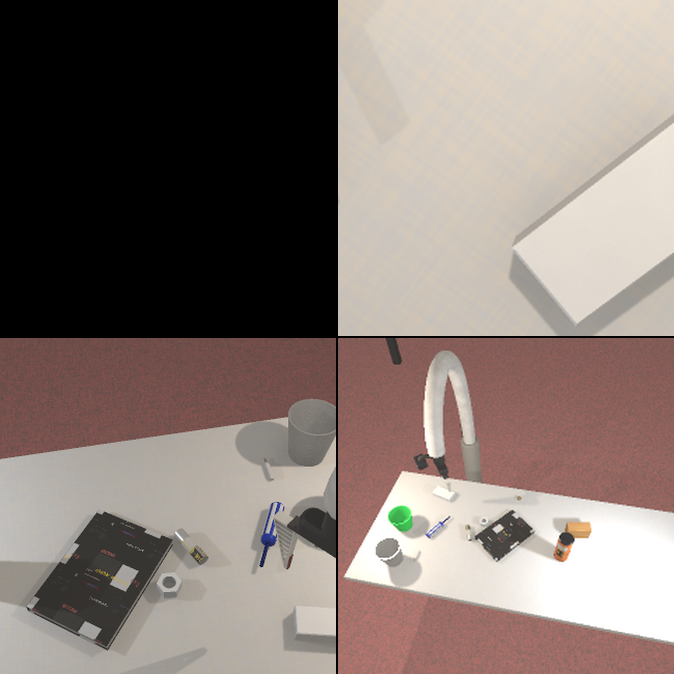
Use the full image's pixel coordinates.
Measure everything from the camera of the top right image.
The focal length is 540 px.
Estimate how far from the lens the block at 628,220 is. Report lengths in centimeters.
21.2 cm
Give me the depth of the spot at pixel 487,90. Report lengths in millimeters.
234 mm
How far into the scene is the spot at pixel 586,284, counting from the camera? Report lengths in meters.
0.218 m
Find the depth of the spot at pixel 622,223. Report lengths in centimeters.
21.3 cm
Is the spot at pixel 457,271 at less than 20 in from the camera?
yep
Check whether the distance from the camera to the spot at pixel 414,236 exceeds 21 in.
nope
